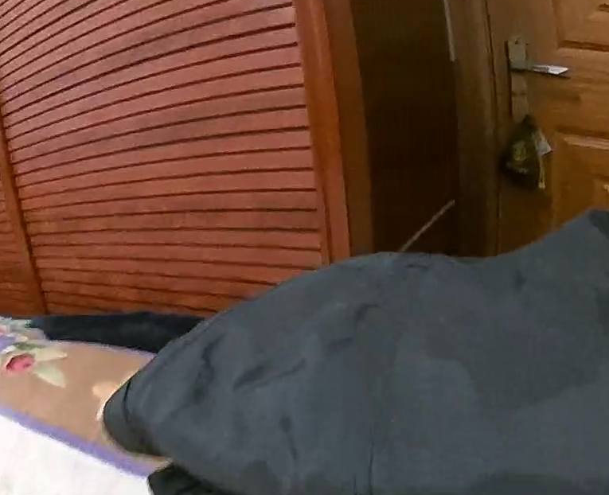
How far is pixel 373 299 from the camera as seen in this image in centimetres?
32.6

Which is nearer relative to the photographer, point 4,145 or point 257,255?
point 257,255

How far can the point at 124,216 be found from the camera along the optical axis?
2.261 ft

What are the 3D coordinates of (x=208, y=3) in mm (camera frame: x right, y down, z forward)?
(-100, -291, 518)

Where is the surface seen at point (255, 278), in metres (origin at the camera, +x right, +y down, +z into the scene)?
(-0.062, 0.039, 0.615)

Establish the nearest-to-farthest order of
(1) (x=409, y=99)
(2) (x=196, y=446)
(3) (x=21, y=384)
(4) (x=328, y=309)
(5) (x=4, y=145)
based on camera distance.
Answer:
1. (2) (x=196, y=446)
2. (4) (x=328, y=309)
3. (3) (x=21, y=384)
4. (1) (x=409, y=99)
5. (5) (x=4, y=145)

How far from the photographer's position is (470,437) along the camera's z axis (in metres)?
0.23

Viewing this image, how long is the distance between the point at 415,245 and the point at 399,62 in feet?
0.82

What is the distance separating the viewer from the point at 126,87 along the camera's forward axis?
613 millimetres

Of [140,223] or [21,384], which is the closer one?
[21,384]

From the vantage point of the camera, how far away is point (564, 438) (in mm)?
212

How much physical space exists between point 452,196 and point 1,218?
34.35 inches

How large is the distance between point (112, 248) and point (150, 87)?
26.8 centimetres

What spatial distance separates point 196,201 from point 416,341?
0.41 m

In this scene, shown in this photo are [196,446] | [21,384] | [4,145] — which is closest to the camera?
[196,446]

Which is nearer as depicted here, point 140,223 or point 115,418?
point 115,418

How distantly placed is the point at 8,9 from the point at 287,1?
0.55m

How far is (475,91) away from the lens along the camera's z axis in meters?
0.83

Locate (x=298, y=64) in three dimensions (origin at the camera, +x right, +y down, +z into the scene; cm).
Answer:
(-0.2, -19.5, 49.3)

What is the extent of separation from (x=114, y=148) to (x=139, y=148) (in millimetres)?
52

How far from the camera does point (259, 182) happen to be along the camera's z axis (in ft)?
1.86

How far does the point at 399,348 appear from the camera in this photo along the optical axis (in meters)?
0.29

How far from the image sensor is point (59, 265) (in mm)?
812
